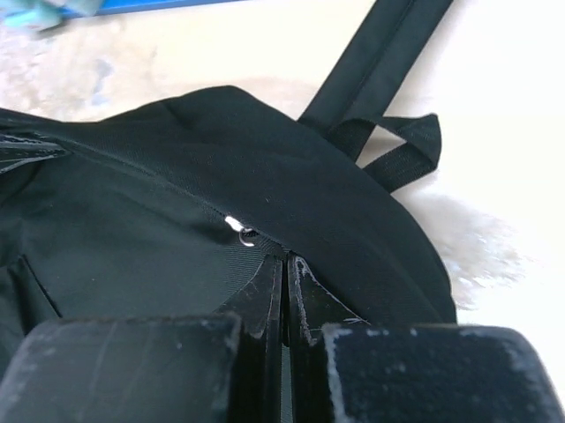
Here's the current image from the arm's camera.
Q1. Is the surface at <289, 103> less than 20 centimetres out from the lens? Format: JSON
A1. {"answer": false}

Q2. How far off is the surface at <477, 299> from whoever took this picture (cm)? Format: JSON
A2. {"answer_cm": 27.1}

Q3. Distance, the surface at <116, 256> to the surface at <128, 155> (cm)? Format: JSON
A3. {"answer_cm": 8.9}

